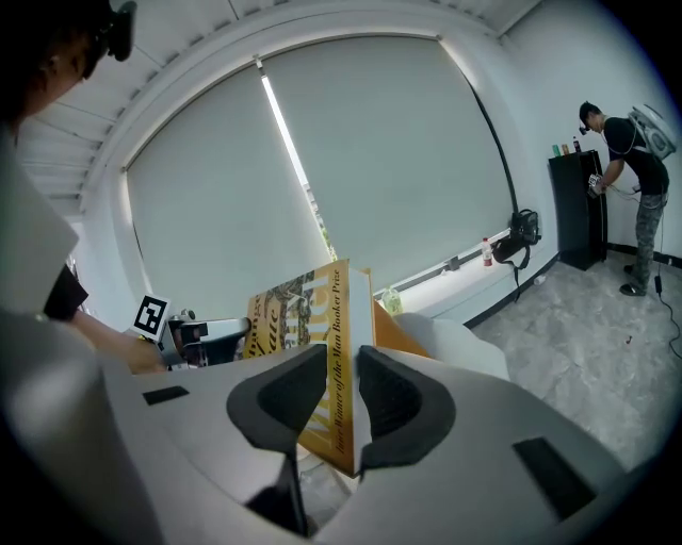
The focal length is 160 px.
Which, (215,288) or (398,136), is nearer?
(398,136)

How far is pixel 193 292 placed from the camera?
1.002m

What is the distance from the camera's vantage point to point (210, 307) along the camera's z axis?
1037 millimetres

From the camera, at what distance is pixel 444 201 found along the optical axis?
0.960 metres

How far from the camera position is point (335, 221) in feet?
3.139

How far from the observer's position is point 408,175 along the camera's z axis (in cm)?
91.2

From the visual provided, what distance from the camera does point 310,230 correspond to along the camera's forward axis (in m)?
0.992

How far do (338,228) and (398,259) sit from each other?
0.437m

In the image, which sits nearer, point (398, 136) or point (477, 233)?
point (398, 136)

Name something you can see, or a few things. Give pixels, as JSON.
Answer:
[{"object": "book", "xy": [339, 367]}]

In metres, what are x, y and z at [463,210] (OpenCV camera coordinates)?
(0.886, -0.436, 0.978)

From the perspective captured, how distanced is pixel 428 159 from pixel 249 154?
119.6 cm

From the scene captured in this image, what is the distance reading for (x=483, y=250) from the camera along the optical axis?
35.24 inches

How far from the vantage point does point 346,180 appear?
35.65 inches

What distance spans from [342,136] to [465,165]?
916 mm

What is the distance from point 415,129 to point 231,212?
1.362 metres

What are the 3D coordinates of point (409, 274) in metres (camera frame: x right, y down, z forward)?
(0.465, 0.030, 1.057)
